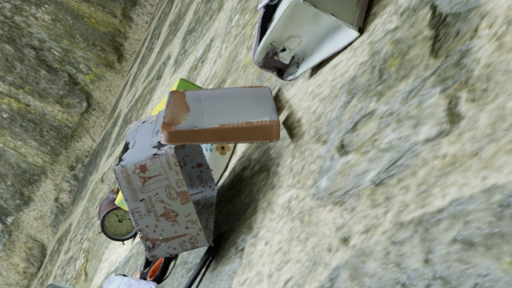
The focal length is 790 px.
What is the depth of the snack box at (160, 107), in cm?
137.9
